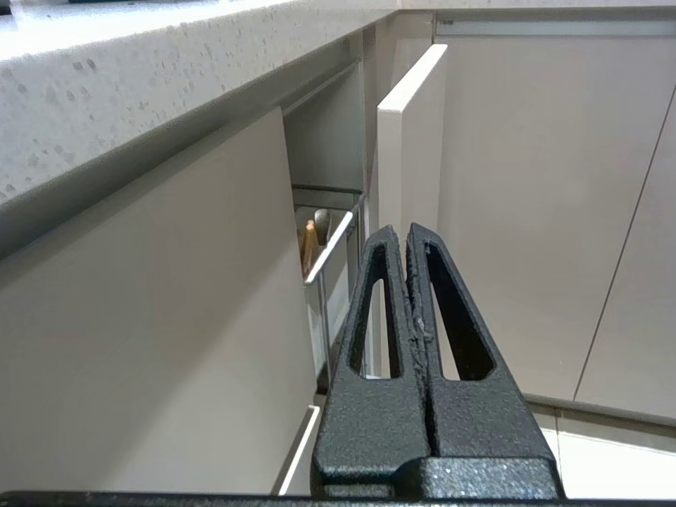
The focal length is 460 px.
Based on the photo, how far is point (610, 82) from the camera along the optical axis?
598 mm

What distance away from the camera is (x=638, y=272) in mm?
732

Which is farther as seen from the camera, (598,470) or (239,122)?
(598,470)

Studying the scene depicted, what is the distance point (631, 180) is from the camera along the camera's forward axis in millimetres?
657

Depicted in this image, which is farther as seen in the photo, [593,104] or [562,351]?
[562,351]

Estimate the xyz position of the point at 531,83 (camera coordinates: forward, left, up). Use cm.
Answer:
(63.1, -26.8, 23.6)

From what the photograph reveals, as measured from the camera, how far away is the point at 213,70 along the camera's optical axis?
276 mm

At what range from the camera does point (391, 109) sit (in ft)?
1.120

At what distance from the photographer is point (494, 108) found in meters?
0.665

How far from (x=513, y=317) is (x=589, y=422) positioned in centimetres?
32.1

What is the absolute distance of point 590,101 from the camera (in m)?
0.618

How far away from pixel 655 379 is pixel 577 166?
46.9 cm

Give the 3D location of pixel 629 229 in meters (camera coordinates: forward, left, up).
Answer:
(0.698, -0.454, 0.038)

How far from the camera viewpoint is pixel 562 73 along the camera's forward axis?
24.07 inches

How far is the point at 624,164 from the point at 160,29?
65.3cm

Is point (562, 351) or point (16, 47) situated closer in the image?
point (16, 47)

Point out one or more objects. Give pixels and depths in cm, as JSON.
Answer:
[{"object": "chrome rail", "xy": [328, 247], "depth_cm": 58.2}]

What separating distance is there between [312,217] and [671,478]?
0.846 metres
